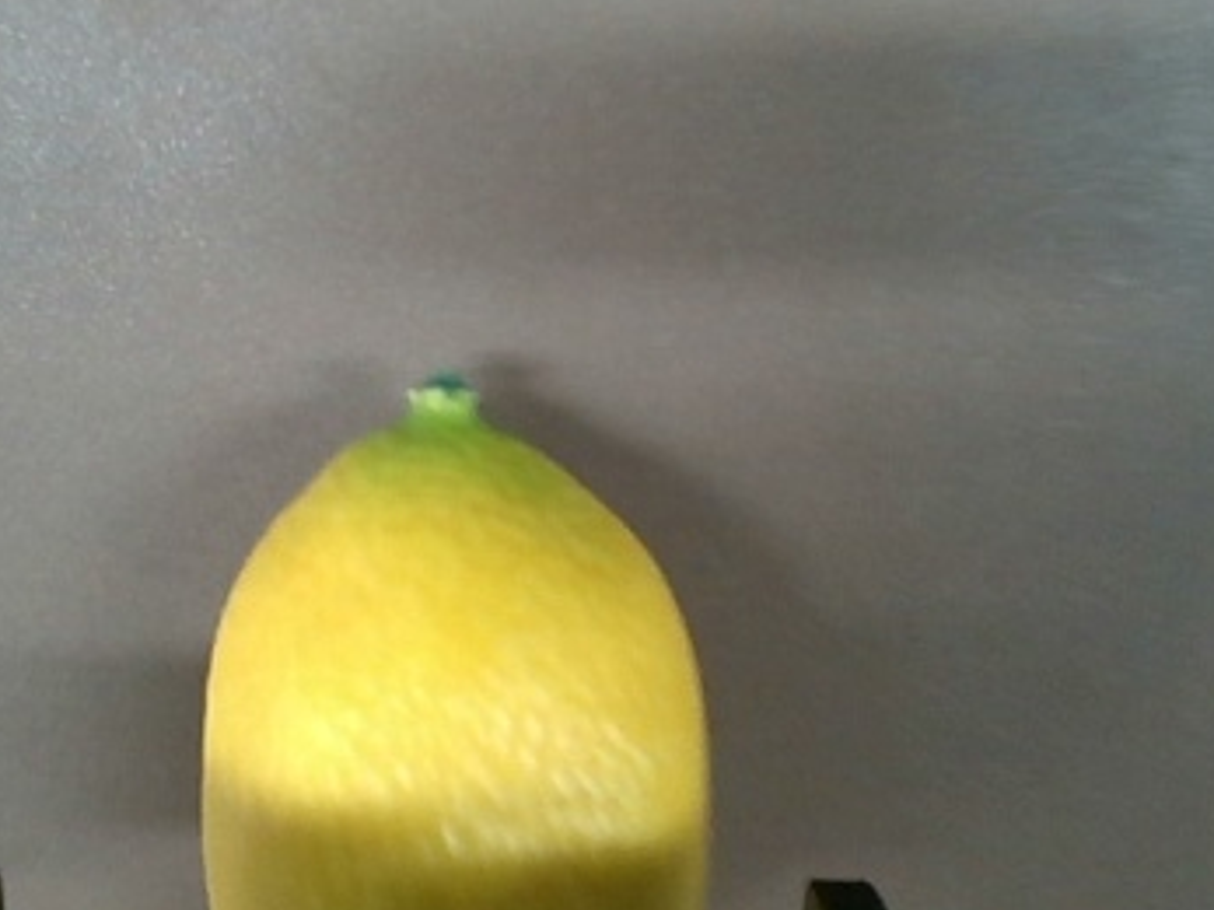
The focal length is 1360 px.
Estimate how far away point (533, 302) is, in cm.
19.2
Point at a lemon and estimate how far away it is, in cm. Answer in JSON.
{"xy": [453, 810], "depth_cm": 14.6}
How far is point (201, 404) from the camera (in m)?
0.195
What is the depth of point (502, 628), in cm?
15.2
